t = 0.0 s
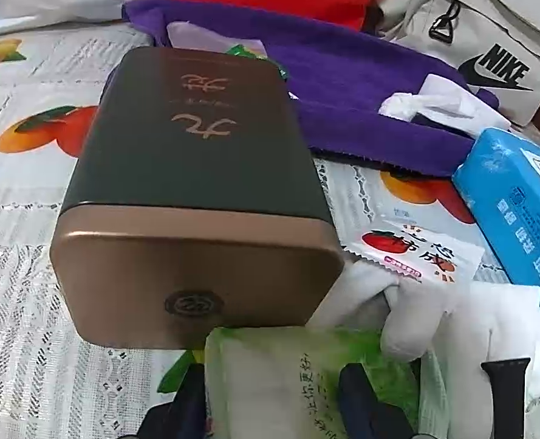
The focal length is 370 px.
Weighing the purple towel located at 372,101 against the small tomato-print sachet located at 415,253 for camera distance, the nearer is the small tomato-print sachet.
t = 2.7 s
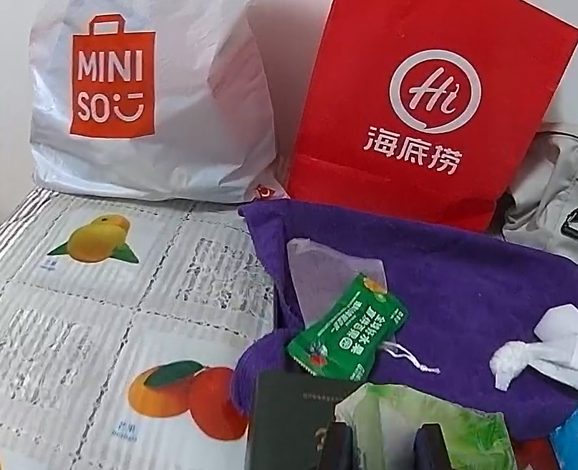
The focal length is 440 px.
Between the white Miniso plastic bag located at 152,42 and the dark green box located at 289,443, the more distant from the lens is the white Miniso plastic bag.
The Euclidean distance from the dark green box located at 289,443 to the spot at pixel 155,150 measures 268 mm.
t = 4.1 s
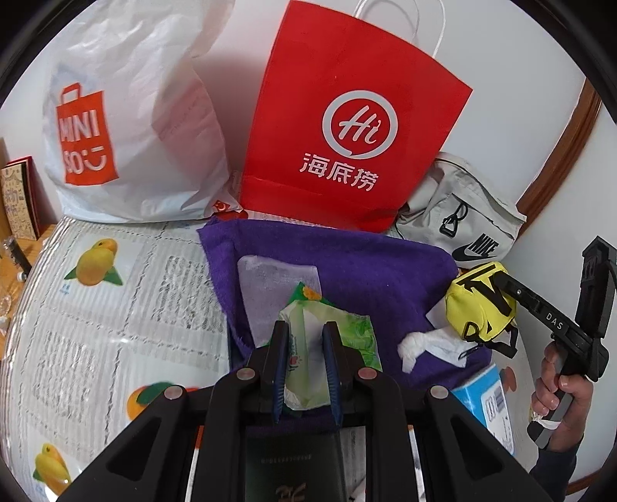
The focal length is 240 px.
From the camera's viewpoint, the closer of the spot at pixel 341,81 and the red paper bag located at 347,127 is the spot at pixel 341,81.
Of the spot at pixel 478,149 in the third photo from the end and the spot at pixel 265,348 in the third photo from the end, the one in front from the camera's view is the spot at pixel 265,348 in the third photo from the end.
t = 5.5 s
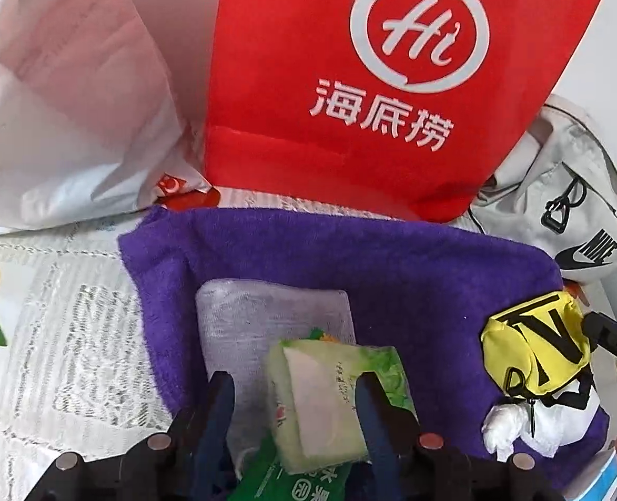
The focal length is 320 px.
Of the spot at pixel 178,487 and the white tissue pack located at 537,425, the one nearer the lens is the spot at pixel 178,487.
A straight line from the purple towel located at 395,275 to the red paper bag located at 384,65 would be 141 mm long.
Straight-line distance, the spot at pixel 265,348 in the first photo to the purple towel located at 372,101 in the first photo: 268 mm.
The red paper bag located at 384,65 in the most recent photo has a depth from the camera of 166 mm.
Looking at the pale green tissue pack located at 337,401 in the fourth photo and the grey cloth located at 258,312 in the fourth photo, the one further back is the grey cloth.
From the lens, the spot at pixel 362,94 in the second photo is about 397 mm away.
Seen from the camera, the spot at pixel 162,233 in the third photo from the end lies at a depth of 388 mm.
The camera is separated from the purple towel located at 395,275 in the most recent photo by 223 mm.
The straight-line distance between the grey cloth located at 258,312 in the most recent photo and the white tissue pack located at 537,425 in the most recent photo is 212 mm.
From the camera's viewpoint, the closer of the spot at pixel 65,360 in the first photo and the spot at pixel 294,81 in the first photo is the spot at pixel 65,360 in the first photo.
